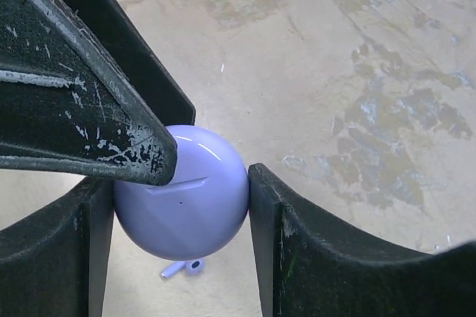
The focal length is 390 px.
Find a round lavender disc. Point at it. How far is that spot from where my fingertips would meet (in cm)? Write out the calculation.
Where the fingertips would meet: pixel (182, 172), depth ≈ 15.0 cm
Round lavender disc: pixel (184, 219), depth ≈ 13.4 cm
Ahead = object depth - fingertip depth = 13.4 - 15.0 = -1.6 cm
Right of the fingertips ≈ 0.1 cm
Down from the fingertips ≈ 1.5 cm
Straight-line distance = √(ahead² + right² + down²) = √((-1.6)² + 0.1² + 1.5²) = 2.2 cm
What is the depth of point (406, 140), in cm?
34.1
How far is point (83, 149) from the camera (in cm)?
10.5
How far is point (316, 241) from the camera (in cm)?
7.5
